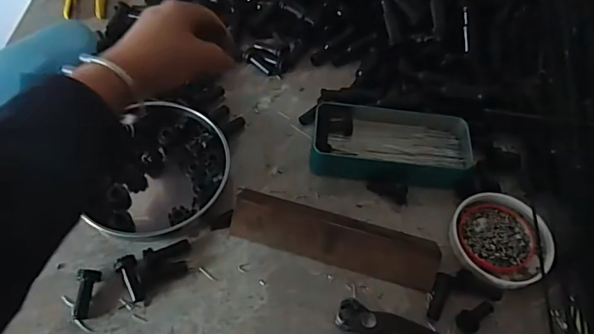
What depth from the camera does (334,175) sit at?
450 millimetres

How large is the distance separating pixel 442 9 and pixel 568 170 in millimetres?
230

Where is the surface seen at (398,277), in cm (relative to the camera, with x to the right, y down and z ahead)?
(8.8, 9.6, 39.7)

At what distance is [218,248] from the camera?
40.2 cm

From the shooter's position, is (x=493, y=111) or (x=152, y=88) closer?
(x=152, y=88)

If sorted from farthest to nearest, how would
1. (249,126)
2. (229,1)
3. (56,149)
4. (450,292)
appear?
(229,1), (249,126), (450,292), (56,149)

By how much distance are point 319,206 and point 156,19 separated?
217 mm

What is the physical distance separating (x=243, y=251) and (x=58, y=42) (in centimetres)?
31.7

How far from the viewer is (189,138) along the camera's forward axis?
0.443 meters

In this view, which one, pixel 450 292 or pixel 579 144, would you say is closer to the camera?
pixel 450 292

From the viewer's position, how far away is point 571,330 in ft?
1.243

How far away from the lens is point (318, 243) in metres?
0.401

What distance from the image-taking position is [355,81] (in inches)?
20.42

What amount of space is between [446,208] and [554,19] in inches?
11.13

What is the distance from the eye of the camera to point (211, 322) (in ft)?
1.207

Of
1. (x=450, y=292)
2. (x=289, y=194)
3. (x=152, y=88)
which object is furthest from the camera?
(x=289, y=194)

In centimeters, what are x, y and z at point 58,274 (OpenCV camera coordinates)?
(-19.9, 9.0, 38.3)

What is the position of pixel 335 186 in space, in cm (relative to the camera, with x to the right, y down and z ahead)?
(3.8, 1.9, 44.6)

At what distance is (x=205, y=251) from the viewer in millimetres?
400

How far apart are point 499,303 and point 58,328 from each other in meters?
0.363

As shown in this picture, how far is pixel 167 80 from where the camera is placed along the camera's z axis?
365 millimetres

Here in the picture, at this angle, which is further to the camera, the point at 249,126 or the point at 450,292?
the point at 249,126

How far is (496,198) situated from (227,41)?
30.0 centimetres
